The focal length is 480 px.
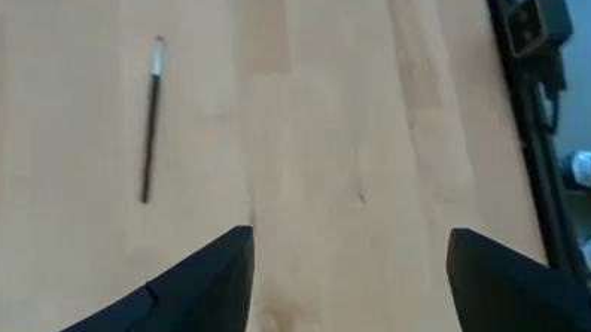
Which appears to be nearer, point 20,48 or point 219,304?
point 219,304

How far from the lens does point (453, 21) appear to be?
0.434 metres

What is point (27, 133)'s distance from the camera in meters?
0.383

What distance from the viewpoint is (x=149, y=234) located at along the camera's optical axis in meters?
0.370

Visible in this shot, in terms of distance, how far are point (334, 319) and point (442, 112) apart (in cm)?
19.5

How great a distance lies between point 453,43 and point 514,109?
0.260ft

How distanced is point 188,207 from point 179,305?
31.7 centimetres

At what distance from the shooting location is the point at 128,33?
41.0cm

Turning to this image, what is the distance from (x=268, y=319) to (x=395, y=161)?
16.1cm

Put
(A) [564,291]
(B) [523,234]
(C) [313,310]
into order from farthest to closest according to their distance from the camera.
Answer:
(B) [523,234]
(C) [313,310]
(A) [564,291]

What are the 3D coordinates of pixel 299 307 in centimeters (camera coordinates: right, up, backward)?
(0.3, -10.7, -36.4)

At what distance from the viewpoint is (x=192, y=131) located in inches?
15.44

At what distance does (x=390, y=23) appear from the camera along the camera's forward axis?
429mm

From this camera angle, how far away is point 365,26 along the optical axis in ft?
1.397

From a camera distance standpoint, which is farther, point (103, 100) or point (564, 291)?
point (103, 100)

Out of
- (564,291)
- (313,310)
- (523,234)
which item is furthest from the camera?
(523,234)

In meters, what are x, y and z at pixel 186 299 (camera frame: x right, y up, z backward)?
(-0.016, -0.019, -0.070)

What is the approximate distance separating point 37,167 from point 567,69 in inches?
57.12

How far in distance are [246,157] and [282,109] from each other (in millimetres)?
50

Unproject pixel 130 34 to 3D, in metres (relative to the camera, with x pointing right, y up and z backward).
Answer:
(-0.140, 0.111, -0.409)

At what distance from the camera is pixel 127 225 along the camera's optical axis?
37.1cm

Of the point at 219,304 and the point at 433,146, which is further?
the point at 433,146

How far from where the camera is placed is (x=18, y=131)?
38.3cm
